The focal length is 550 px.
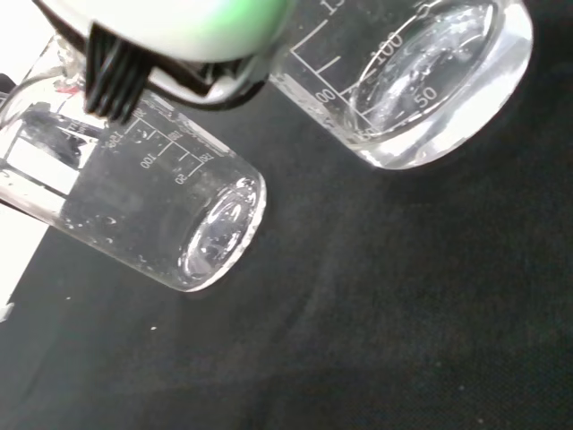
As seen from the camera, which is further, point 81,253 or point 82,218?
point 81,253

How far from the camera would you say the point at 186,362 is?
200 millimetres

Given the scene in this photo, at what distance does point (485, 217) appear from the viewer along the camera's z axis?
13.0 cm

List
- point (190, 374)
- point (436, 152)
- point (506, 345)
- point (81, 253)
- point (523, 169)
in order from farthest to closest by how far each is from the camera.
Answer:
point (81, 253) → point (190, 374) → point (436, 152) → point (523, 169) → point (506, 345)

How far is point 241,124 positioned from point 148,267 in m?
0.110

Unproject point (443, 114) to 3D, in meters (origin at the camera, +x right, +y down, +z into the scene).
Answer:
(0.040, -0.026, 0.143)

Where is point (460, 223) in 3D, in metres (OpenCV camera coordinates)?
(0.042, 0.002, 0.135)

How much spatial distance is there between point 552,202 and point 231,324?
0.372ft

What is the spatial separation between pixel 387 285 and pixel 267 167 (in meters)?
0.110

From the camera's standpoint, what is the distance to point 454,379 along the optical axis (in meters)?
0.113

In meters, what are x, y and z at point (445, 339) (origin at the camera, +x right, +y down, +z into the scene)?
(0.034, 0.027, 0.120)

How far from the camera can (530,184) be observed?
126mm

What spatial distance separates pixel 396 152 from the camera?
15.4 cm

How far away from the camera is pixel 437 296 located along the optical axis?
0.421 ft

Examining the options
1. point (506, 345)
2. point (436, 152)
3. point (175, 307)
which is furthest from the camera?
point (175, 307)

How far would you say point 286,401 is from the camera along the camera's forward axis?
0.148 meters

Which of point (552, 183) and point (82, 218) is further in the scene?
point (82, 218)

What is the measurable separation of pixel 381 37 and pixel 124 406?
172 mm

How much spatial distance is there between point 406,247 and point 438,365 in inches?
1.41

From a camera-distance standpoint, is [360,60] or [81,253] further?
[81,253]

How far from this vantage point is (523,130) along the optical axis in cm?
13.6

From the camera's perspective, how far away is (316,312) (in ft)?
0.523

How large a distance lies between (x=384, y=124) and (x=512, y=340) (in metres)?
0.065
